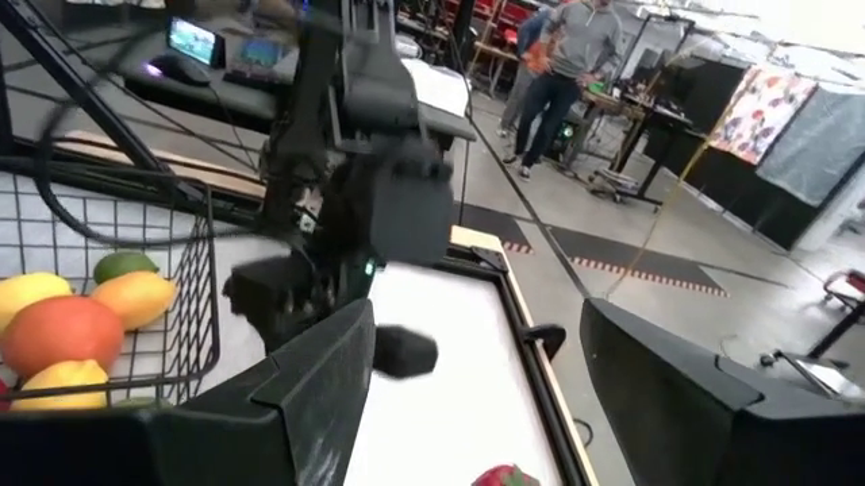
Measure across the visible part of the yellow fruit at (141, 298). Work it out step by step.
Real size ≈ 5.1 cm
Edge pixels: (117, 277), (159, 315)
Apparent size = √((159 - 117)² + (315 - 277)²) = 57 px
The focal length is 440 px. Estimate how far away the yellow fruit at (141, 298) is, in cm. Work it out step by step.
Distance = focal length · real size / apparent size = 440 · 5.1 / 57 = 39.4 cm
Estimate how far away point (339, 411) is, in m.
0.080
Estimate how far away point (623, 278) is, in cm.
294.7
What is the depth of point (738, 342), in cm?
269.6
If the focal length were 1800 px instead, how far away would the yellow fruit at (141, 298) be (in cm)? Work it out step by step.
Distance = focal length · real size / apparent size = 1800 · 5.1 / 57 = 161.1 cm
